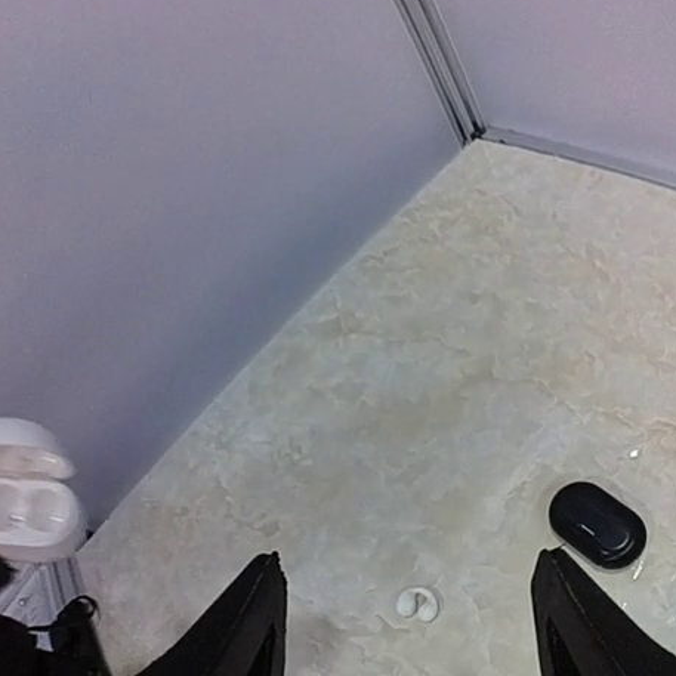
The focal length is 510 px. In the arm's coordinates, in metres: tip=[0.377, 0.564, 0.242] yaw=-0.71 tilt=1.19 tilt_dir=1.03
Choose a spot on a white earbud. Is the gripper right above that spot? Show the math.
White earbud: at (416, 604)
Spot straight below the gripper: (566, 638)
Gap right in the image ≈ -0.097 m
Gap up in the image ≈ 0.036 m
Image right, in the arm's axes = (cos(yaw), sin(yaw)) = (cos(-0.71), sin(-0.71)) = (0.758, -0.652)
Image up, in the arm's axes = (-sin(yaw), cos(yaw)) = (0.652, 0.758)
Move = gap right × image right + gap up × image up = -0.097 × (0.758, -0.652) + 0.036 × (0.652, 0.758) = (-0.050, 0.091) m
New position = tip + move = (0.377, 0.564) + (-0.050, 0.091) = (0.327, 0.655) m
Distance to move = √((-0.050)² + 0.091²) = 0.104 m
Lined up (within 0.02 m)? 0.104 ≥ 0.02, so no
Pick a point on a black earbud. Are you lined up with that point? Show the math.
Black earbud: at (596, 521)
Spot straight below the gripper: (566, 638)
Gap right in the image ≈ 0.031 m
Gap up in the image ≈ 0.065 m
Image right, in the arm's axes = (cos(yaw), sin(yaw)) = (cos(-0.71), sin(-0.71)) = (0.758, -0.652)
Image up, in the arm's axes = (-sin(yaw), cos(yaw)) = (0.652, 0.758)
Move = gap right × image right + gap up × image up = 0.031 × (0.758, -0.652) + 0.065 × (0.652, 0.758) = (0.066, 0.029) m
New position = tip + move = (0.377, 0.564) + (0.066, 0.029) = (0.443, 0.593) m
Distance to move = √(0.066² + 0.029²) = 0.072 m
Lined up (within 0.02 m)? 0.072 ≥ 0.02, so no
